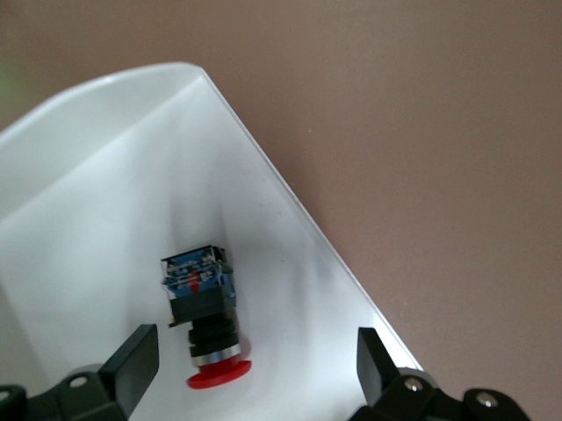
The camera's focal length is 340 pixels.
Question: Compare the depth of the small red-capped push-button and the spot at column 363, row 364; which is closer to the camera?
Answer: the spot at column 363, row 364

